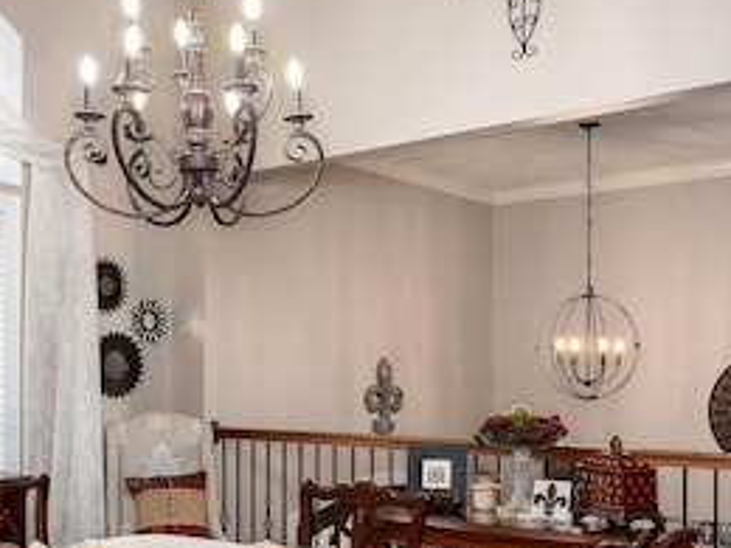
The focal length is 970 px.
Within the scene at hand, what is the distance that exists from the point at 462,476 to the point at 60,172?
2.39 m

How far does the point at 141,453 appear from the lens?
4.92m

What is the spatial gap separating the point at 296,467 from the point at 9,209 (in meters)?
2.24

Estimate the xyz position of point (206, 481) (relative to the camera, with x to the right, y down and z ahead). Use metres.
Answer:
(-0.84, 1.11, 5.06)

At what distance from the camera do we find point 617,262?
7.34 metres

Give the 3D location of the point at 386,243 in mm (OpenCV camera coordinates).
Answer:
(152, -207, 6898)

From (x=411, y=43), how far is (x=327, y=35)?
0.53m

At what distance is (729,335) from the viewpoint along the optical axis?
6733 mm

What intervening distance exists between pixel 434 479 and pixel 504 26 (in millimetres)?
1965

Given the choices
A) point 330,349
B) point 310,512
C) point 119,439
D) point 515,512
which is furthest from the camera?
point 330,349

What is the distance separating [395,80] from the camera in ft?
15.0

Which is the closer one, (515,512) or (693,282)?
(515,512)

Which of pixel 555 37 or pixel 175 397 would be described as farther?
pixel 175 397

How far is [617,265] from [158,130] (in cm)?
372

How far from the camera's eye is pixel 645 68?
378 cm

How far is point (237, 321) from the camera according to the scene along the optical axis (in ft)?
18.3

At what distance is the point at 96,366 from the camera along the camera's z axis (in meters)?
4.72

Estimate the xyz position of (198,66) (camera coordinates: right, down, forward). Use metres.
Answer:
(-0.55, -0.67, 3.22)

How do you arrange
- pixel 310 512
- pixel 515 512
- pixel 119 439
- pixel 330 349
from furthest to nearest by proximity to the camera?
pixel 330 349 → pixel 119 439 → pixel 515 512 → pixel 310 512

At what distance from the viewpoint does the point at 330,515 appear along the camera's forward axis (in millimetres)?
3178

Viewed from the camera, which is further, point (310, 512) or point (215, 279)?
point (215, 279)

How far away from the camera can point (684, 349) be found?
6.93 meters

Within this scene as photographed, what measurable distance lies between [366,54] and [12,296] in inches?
80.4
